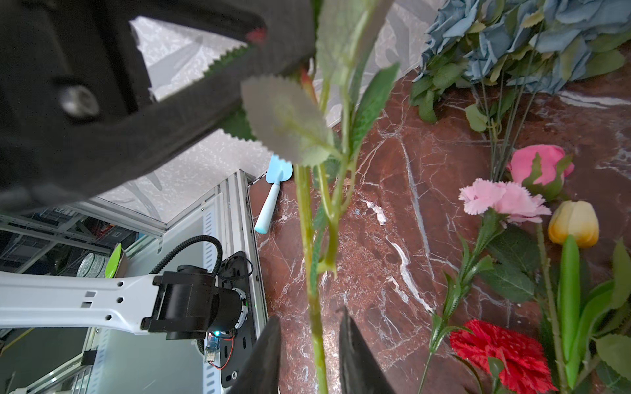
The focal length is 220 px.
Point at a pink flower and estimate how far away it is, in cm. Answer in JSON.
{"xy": [507, 197], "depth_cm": 21.4}
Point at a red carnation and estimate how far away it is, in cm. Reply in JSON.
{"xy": [526, 378], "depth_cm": 17.8}
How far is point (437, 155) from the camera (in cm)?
33.9
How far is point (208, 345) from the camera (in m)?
0.381
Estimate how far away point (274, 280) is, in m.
0.391
